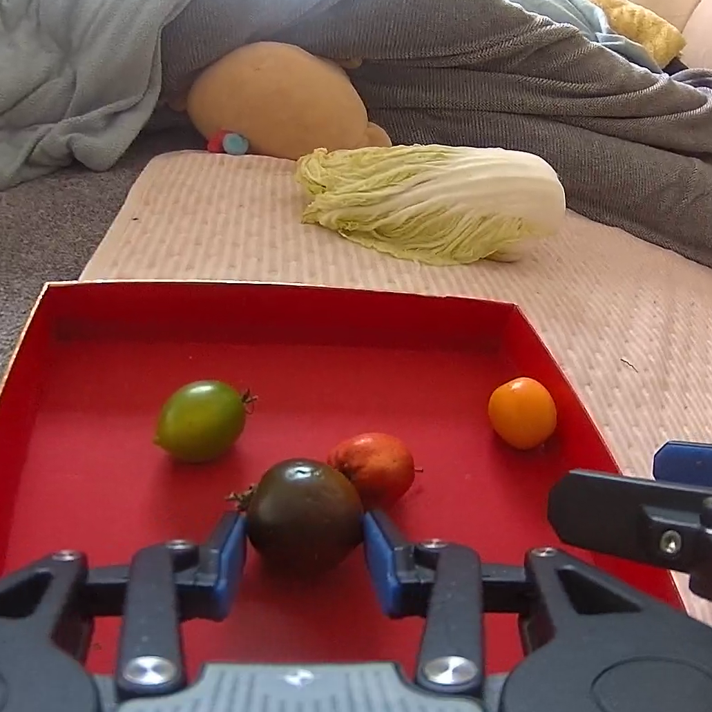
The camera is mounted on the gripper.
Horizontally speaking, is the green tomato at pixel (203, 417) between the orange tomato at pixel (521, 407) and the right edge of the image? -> no
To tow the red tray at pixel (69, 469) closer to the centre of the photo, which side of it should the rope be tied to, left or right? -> right
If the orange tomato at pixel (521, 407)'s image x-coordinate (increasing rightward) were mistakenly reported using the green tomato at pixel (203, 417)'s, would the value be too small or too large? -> too small
